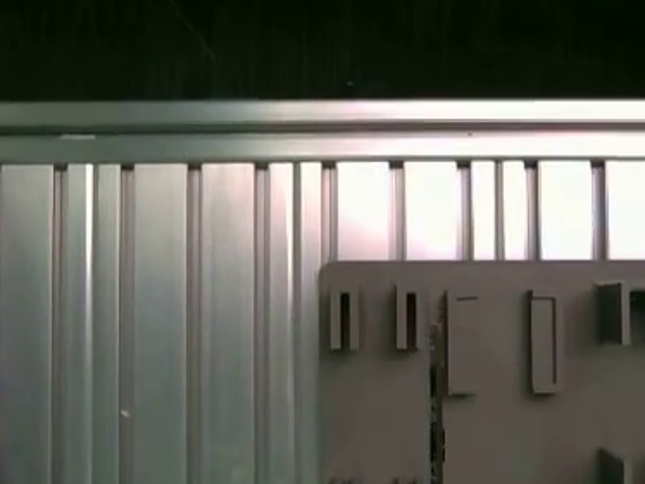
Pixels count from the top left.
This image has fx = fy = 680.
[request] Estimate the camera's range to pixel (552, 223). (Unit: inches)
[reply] 15.4 in.
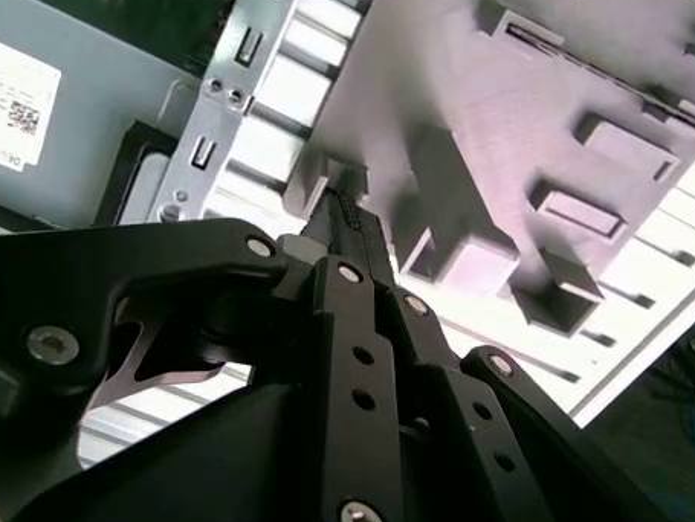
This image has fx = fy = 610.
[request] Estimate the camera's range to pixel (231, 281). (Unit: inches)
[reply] 4.2 in.
